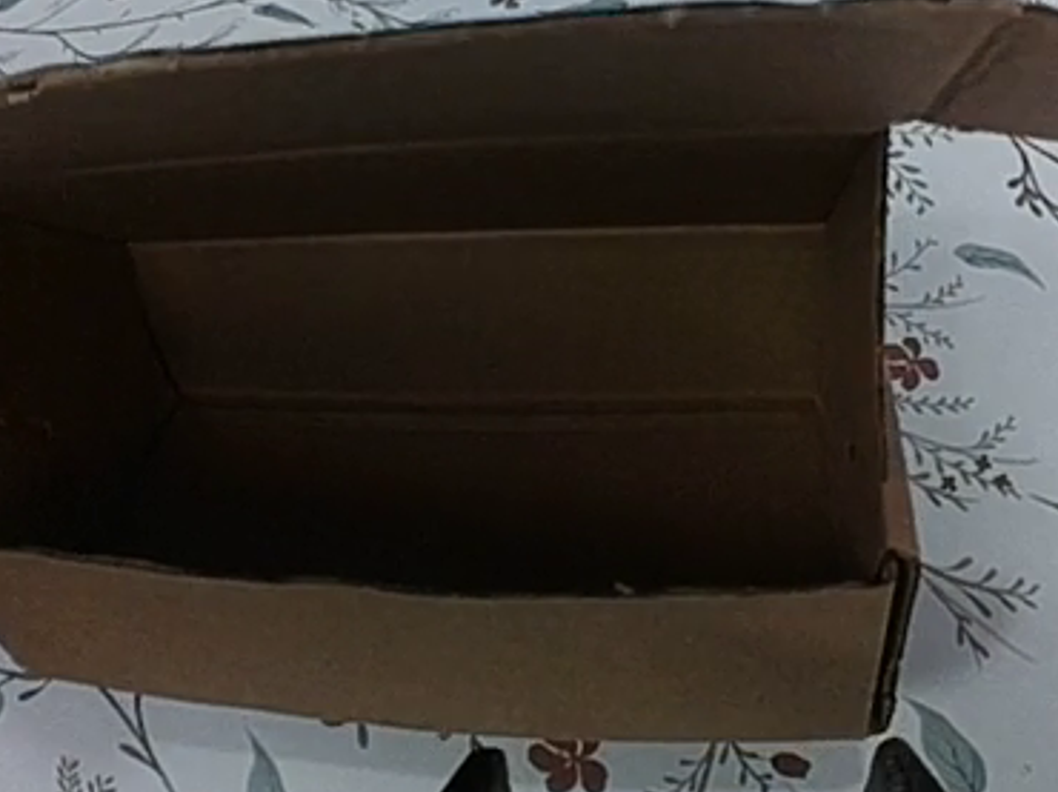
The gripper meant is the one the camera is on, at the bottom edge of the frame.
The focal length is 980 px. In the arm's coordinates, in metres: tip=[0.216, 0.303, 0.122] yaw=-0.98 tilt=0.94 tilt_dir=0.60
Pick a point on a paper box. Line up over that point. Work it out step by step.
Paper box: at (441, 464)
Going straight down, the gripper lands at: (696, 785)
Offset right in the picture ≈ -0.058 m
Offset up in the picture ≈ 0.074 m
Picture right, in the arm's axes = (cos(yaw), sin(yaw)) = (cos(-0.98), sin(-0.98)) = (0.557, -0.830)
Picture up, in the arm's axes = (-sin(yaw), cos(yaw)) = (0.830, 0.557)
Move = offset right × picture right + offset up × picture up = -0.058 × (0.557, -0.830) + 0.074 × (0.830, 0.557) = (0.029, 0.089) m
New position = tip + move = (0.216, 0.303) + (0.029, 0.089) = (0.245, 0.392) m
Length of the move = √(0.029² + 0.089²) = 0.094 m
Lined up before the move (within 0.02 m)? 0.094 ≥ 0.02, so no
